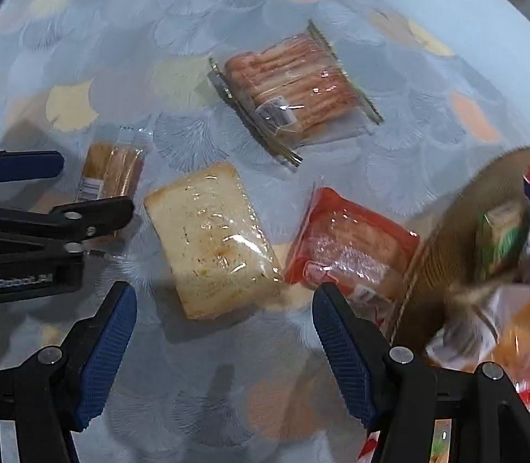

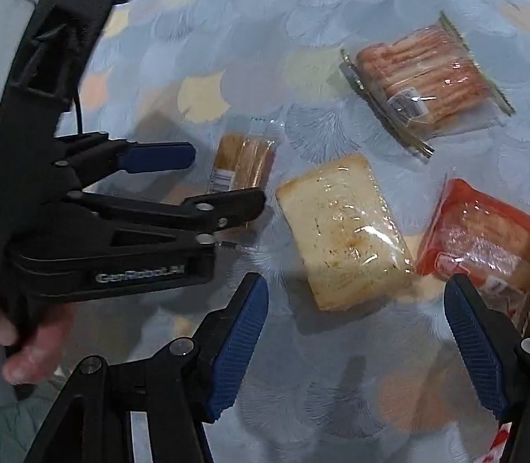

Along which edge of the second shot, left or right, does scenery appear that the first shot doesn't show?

left

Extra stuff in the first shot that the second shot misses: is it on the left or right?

right

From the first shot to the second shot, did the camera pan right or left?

left

